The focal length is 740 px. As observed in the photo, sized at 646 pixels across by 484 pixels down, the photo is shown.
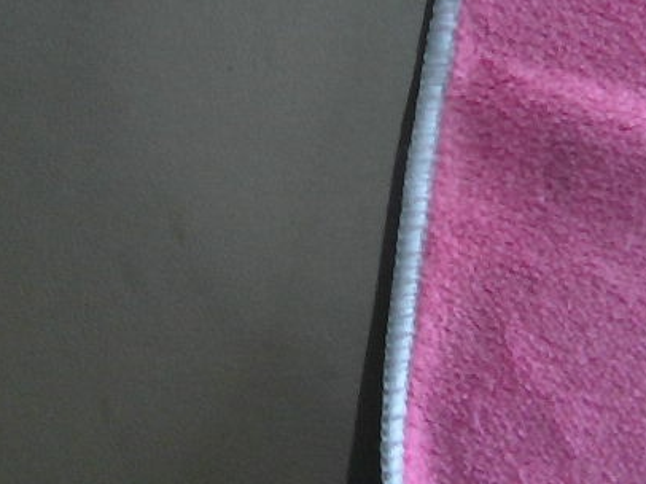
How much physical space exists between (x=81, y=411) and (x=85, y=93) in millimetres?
67

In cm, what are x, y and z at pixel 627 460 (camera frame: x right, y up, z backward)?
(6.8, -4.9, -16.3)

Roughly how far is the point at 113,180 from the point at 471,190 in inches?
3.08

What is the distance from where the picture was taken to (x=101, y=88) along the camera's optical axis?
163mm

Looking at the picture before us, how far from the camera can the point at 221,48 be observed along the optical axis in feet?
0.542

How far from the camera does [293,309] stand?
0.163 metres

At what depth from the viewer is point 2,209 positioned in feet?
0.528

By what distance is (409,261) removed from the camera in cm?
16.2

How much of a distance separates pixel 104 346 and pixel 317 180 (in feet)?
0.187

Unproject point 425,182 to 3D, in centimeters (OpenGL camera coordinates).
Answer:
(2.3, 1.3, -16.4)

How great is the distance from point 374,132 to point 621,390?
8.0 centimetres

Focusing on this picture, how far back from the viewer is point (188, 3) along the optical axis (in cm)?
16.5

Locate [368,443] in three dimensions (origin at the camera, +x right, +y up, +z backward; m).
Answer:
(0.010, -0.044, -0.162)

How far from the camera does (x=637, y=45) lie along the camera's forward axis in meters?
0.170

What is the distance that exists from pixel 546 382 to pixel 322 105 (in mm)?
79

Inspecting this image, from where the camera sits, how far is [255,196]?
0.164m

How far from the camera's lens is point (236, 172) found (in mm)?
164

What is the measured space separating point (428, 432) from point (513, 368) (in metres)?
0.023
